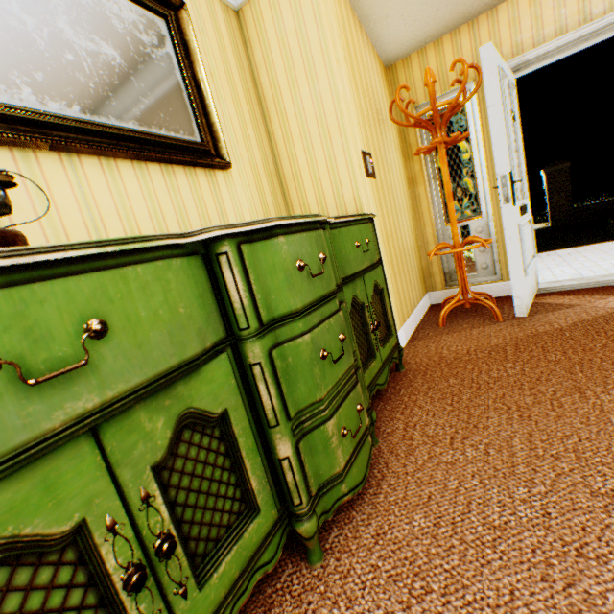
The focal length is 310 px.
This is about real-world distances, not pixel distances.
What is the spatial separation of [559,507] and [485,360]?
124 centimetres

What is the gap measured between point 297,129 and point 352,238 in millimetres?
1293

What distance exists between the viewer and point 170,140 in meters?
1.73

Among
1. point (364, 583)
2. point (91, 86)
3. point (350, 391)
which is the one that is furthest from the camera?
point (91, 86)

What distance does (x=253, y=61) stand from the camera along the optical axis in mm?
2467

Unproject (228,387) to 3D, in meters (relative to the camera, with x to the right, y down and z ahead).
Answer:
(-0.23, 0.24, 0.91)

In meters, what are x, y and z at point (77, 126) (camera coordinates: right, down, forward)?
(-1.00, -0.79, 1.34)

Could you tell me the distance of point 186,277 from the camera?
2.67 feet

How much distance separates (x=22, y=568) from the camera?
1.74ft

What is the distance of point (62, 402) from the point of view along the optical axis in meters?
0.55

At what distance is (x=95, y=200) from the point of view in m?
1.41

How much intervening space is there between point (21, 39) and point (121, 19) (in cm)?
58

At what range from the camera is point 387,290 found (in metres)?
2.24

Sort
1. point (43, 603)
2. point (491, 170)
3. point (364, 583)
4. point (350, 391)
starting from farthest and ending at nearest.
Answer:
point (491, 170) > point (350, 391) > point (364, 583) > point (43, 603)

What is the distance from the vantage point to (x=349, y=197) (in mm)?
2391

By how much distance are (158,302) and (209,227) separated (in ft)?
0.84

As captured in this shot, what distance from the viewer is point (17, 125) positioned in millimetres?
1182

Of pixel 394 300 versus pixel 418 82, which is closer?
pixel 394 300

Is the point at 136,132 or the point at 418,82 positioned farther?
the point at 418,82

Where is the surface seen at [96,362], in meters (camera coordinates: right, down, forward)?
(-0.42, 0.11, 0.61)

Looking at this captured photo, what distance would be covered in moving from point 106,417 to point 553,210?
53.6ft

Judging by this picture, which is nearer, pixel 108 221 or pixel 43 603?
pixel 43 603

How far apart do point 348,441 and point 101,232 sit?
1429mm
